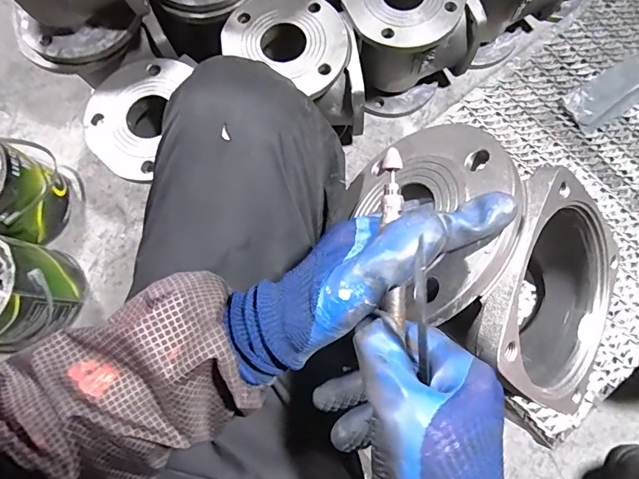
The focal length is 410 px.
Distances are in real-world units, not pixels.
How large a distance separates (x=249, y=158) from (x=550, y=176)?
7.88 inches

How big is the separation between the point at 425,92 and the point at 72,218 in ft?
2.206

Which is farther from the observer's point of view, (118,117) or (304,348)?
(118,117)

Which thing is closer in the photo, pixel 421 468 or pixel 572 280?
pixel 421 468

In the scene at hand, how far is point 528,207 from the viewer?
0.258 meters

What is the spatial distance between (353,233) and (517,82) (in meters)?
0.448

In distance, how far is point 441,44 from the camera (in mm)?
627

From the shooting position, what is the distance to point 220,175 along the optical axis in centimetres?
29.2

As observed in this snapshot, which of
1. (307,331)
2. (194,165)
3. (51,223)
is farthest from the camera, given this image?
(51,223)

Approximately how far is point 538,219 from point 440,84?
595 mm

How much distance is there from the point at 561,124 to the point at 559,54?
0.342ft

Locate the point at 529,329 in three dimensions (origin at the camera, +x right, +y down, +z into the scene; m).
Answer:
(0.192, 0.082, 0.366)

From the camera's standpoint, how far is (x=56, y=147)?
79.3cm

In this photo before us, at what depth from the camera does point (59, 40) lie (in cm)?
58.7

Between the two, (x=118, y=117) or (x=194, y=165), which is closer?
(x=194, y=165)

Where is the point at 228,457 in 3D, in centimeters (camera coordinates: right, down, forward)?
(-6.4, 15.5, 30.1)

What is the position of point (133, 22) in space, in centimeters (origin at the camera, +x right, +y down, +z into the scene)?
(-25.6, -30.2, 59.8)

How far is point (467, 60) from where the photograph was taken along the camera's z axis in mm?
676

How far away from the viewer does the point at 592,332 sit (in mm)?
326

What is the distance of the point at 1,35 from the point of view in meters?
0.860

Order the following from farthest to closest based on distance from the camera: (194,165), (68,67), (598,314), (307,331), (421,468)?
1. (68,67)
2. (598,314)
3. (194,165)
4. (307,331)
5. (421,468)

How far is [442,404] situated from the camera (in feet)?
0.646

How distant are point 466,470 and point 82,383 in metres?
0.215
